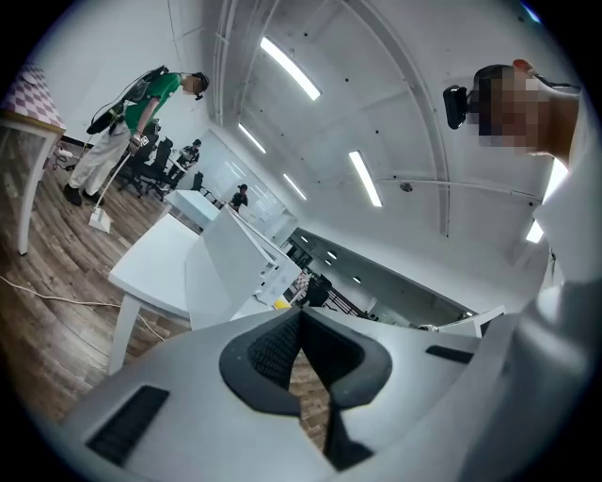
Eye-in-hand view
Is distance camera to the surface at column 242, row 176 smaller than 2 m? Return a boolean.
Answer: False
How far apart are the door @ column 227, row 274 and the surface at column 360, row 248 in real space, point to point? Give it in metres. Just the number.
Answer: 3.95
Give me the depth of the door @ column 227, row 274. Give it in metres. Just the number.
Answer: 0.27
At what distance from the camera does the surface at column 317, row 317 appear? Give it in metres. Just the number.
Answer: 0.09
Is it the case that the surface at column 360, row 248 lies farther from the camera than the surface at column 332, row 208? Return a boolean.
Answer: False
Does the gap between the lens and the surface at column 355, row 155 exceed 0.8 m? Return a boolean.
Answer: True
